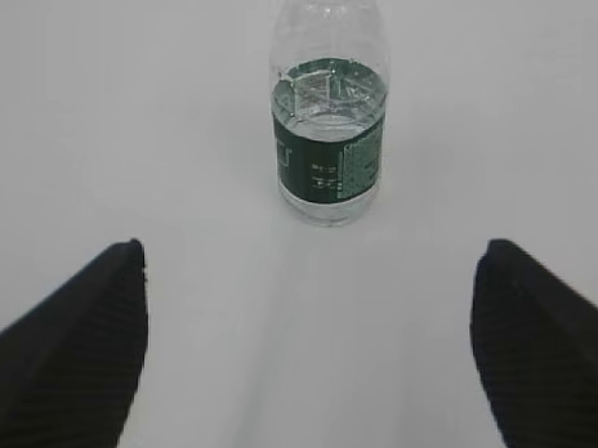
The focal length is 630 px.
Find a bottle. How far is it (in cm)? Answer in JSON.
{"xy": [330, 52], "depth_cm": 28.9}
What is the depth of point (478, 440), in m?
0.298
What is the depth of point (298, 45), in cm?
29.0
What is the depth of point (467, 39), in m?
0.474
